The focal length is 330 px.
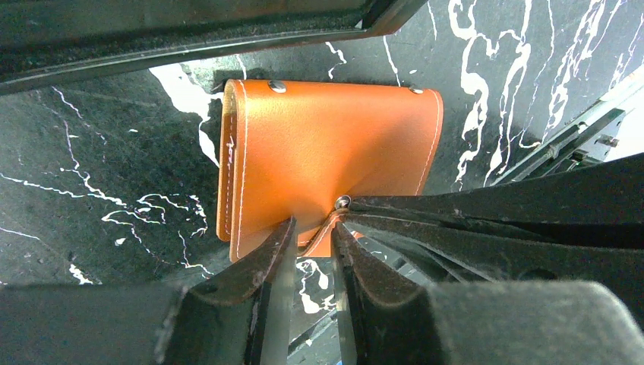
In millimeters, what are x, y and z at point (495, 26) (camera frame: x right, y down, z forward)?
(100, -89, 182)

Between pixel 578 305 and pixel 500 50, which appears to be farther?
pixel 500 50

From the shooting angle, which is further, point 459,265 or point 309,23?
point 459,265

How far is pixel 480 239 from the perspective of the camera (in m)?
0.105

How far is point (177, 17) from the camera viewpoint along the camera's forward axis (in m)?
0.071

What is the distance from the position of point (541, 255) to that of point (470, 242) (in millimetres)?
20

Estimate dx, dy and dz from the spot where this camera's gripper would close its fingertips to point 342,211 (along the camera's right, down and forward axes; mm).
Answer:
(15, -6, 4)

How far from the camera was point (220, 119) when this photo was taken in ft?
0.403

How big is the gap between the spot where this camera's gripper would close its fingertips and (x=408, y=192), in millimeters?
59

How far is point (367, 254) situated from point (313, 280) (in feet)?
0.352

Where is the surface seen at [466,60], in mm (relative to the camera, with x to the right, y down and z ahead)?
(84, -70, 182)

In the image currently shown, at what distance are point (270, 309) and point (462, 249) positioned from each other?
0.211ft

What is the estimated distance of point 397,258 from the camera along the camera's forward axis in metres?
0.243

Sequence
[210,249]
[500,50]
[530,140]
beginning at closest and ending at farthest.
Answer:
[210,249] < [500,50] < [530,140]

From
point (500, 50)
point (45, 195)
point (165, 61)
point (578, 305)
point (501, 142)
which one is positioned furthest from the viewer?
point (501, 142)

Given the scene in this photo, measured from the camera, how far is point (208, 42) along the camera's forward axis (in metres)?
0.078

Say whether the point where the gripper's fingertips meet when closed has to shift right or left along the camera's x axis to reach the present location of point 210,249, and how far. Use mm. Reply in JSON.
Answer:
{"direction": "left", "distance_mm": 45}

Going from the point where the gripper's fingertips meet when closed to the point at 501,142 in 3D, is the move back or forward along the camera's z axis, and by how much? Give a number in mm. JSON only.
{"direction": "forward", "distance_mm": 97}

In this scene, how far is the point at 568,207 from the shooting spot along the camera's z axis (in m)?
0.091

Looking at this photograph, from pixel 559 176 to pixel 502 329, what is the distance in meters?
0.088

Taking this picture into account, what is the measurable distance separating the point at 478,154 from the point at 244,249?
0.597 feet

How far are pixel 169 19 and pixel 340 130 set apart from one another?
3.09 inches

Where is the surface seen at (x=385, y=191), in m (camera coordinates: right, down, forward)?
(0.035, 0.003, 0.166)

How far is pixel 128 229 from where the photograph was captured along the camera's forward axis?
12.3 cm

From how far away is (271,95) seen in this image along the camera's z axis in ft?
0.373

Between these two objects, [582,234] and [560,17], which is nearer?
[582,234]

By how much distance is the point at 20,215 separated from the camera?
4.03 inches
